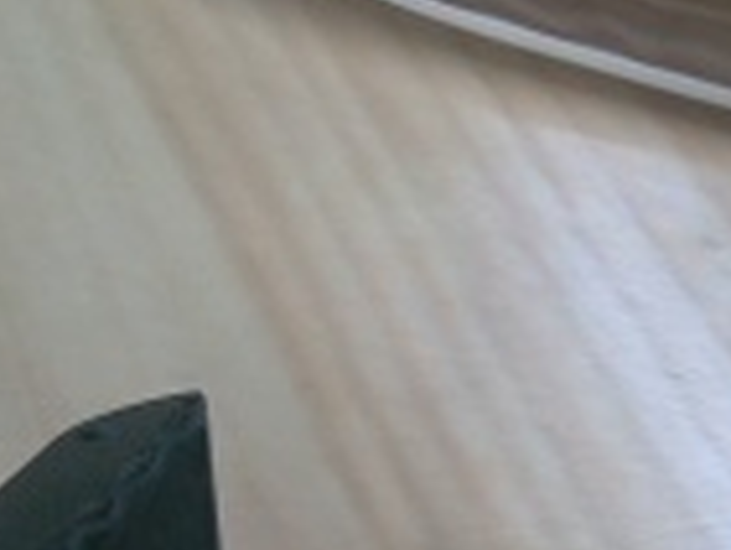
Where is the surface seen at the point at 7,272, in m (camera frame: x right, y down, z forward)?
(-0.041, 0.000, 0.143)

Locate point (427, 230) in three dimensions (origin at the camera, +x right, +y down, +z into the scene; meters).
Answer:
(0.008, -0.005, 0.134)

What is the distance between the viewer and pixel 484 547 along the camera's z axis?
0.113 metres

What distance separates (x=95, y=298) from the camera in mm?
138

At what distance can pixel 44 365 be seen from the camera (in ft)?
0.444

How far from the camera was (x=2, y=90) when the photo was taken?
6.19 inches

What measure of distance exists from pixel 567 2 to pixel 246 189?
0.149 feet

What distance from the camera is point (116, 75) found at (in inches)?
6.09

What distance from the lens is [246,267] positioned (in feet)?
0.447

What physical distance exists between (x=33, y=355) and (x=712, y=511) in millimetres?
78

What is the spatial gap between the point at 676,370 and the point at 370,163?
0.149 feet

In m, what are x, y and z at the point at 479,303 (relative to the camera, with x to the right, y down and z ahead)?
(0.013, 0.003, 0.128)

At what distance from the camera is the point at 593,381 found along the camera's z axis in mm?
120

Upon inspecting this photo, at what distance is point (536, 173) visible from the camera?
0.135 meters

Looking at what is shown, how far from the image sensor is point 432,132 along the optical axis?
14.0 centimetres

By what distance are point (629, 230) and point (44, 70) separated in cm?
7.9

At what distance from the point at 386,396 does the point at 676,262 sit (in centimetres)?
3.6

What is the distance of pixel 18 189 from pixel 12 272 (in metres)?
0.012
